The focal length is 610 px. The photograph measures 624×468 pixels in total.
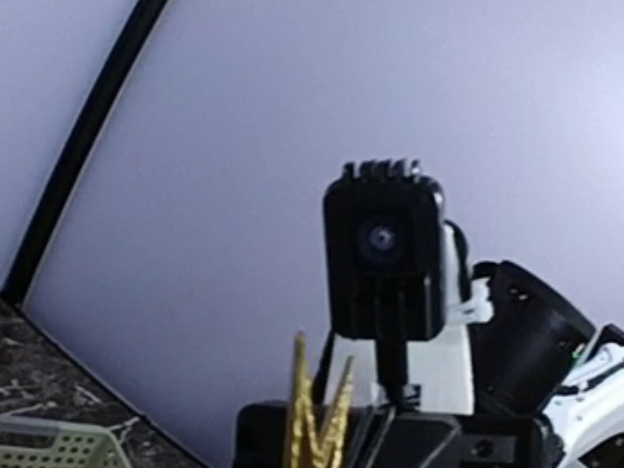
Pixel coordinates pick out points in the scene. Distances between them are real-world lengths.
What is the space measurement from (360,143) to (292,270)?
0.623ft

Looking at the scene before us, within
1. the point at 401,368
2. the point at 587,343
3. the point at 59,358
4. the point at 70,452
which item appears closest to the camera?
the point at 401,368

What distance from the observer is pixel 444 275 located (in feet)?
0.589

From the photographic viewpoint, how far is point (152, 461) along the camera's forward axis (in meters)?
0.739

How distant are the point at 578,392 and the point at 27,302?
871 millimetres

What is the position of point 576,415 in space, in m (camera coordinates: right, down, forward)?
(0.171, 0.117, 0.360)

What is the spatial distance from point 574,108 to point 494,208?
0.162m

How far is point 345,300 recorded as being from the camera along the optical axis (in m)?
0.188

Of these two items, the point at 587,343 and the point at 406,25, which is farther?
the point at 406,25

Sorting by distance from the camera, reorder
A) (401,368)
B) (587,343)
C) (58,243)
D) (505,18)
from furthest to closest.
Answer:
(58,243) > (505,18) > (587,343) > (401,368)

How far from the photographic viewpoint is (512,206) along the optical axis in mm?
731

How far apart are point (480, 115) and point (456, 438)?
62.9cm

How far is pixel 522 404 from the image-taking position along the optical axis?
0.244 meters

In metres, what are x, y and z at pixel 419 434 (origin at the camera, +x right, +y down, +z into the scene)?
(0.030, 0.056, 0.163)

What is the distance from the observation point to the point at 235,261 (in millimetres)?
841

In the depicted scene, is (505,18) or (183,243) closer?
(505,18)

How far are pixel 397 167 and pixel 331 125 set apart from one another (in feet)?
2.053

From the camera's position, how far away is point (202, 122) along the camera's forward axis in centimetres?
84.6

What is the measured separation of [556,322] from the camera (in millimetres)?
240

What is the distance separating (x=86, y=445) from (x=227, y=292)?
31.1cm

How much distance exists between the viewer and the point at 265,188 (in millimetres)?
822

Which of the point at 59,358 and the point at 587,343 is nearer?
the point at 587,343

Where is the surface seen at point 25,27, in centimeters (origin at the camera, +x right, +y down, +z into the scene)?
(-35.7, -25.8, 68.1)
